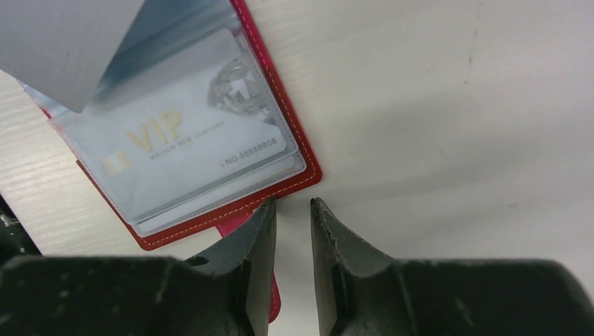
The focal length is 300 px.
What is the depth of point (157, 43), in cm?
12.1
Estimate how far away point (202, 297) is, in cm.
4.4
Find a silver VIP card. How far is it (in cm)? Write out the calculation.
Position in the image: (178, 131)
Opposite edges: (142, 70), (205, 192)
Size in pixels = sqrt((205 - 142)**2 + (192 - 70)**2) = 137 px
Physical size ~ 5.9 cm
Depth = focal length * physical size / size in pixels = 300 * 5.9 / 137 = 12.9 cm
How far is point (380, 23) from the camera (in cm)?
12.2
